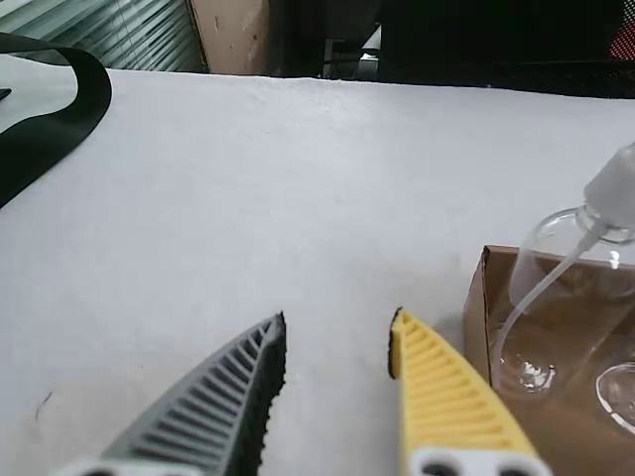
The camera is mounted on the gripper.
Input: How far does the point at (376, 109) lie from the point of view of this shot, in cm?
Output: 43.6 centimeters
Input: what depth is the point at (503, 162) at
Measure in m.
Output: 0.373 meters
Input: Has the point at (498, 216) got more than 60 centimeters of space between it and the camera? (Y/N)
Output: N
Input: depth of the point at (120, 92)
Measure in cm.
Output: 46.8 centimeters
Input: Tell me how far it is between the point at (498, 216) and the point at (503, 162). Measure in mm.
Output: 69 millimeters
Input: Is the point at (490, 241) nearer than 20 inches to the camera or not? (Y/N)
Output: Y
